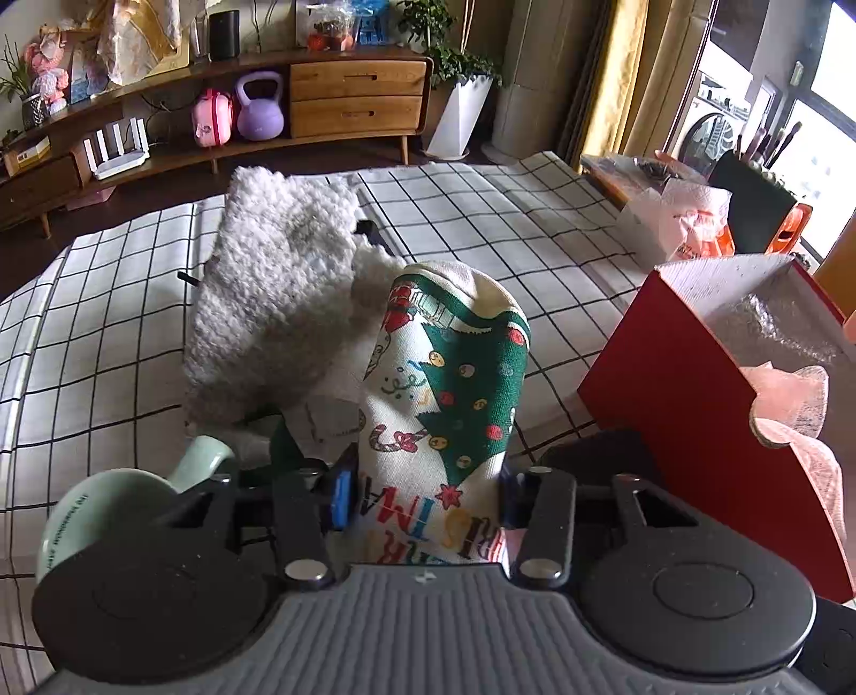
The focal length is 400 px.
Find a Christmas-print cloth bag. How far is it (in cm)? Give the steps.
Location: (447, 365)
Opposite edges: (360, 407), (512, 422)
Apparent span = √((512 − 360)² + (422 − 407)²) = 153 px
True span ≈ 4.8 cm
Distance = focal length × true span / apparent span = 400 × 4.8 / 153 = 12.5 cm
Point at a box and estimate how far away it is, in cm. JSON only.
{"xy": [667, 377], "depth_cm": 18.5}
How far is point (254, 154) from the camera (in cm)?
141.7
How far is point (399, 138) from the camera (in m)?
1.537
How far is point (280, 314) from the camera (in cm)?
18.3
